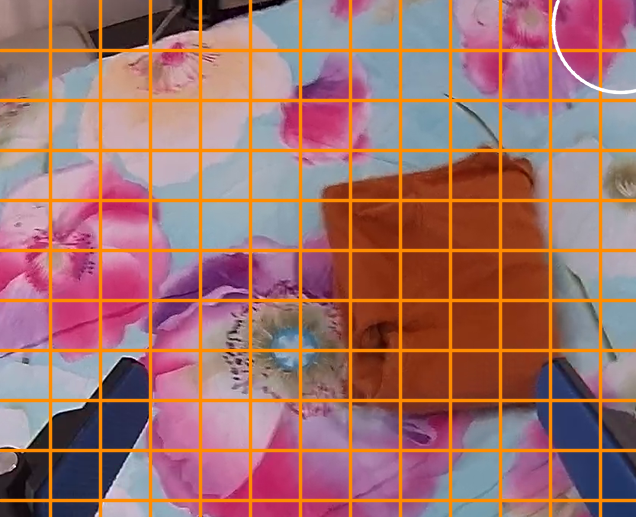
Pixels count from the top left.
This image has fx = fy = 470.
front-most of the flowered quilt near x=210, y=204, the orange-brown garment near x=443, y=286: the orange-brown garment
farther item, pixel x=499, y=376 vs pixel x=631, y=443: pixel x=499, y=376
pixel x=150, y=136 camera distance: 44 centimetres
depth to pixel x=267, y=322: 34 centimetres
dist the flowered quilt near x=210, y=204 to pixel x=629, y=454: 38 centimetres
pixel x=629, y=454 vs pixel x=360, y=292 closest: pixel x=629, y=454
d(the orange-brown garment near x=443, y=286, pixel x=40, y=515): 29 centimetres
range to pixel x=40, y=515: 6 centimetres
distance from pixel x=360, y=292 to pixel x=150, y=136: 27 centimetres
